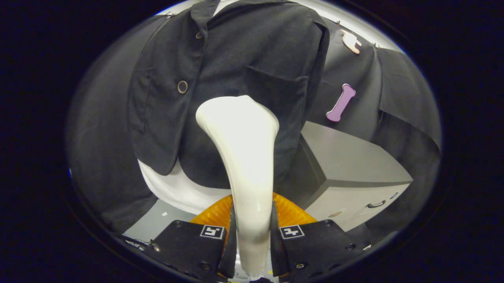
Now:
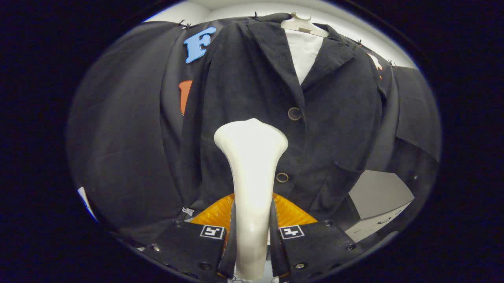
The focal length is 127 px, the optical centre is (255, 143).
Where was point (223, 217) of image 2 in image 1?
on the gripper
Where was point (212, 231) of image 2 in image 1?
on the gripper
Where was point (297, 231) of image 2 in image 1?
on the gripper
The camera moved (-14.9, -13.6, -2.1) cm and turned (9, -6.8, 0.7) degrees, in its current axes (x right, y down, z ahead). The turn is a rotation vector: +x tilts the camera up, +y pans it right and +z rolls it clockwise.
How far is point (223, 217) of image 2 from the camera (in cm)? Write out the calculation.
Match in image 1: it moves with the camera, so can't triangulate
Estimated depth ≈ 8.5 cm
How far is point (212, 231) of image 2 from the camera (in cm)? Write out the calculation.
Match in image 1: it moves with the camera, so can't triangulate
Estimated depth ≈ 5.8 cm
